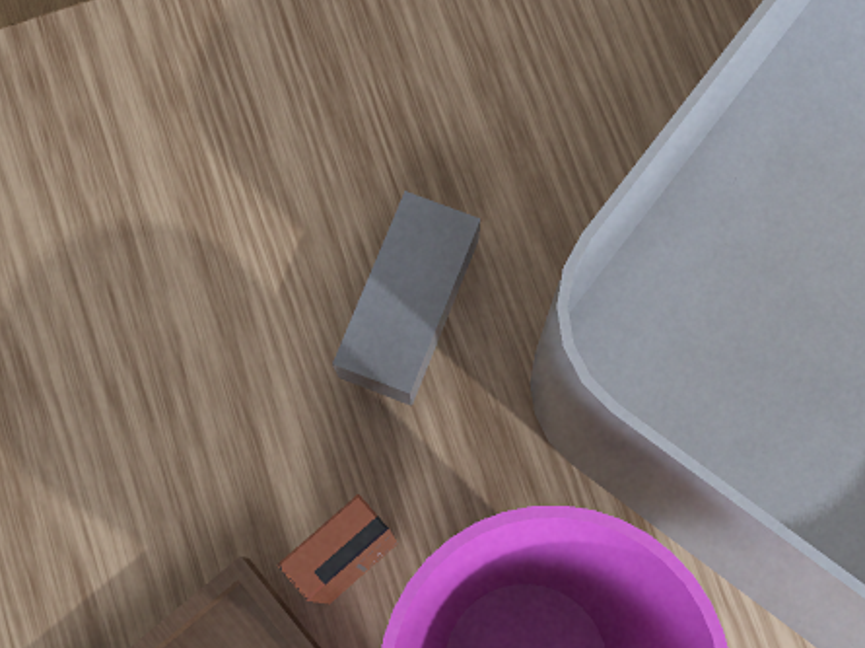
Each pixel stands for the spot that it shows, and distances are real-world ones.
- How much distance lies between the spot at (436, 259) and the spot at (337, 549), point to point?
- Around 10.9 cm
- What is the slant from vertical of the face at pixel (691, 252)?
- Around 90°
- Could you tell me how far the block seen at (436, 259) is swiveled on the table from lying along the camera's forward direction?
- Around 24°
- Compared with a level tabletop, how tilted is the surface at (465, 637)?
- Around 1°
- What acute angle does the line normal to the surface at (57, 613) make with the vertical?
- Around 0°
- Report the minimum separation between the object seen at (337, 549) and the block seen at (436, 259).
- Around 3.9 cm
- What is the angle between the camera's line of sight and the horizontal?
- Around 75°
